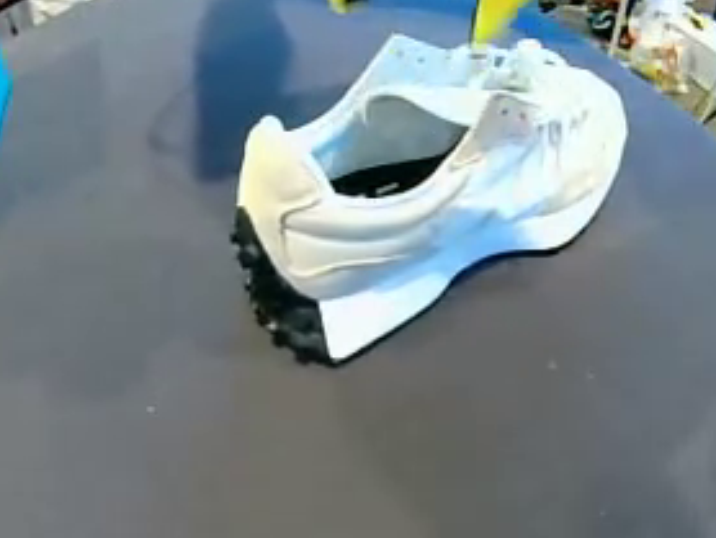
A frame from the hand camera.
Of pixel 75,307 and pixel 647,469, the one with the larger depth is pixel 75,307.
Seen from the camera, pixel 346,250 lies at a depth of 0.253 metres.
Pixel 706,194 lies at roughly 0.362 metres from the camera.
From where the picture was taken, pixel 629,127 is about 0.420 metres away.
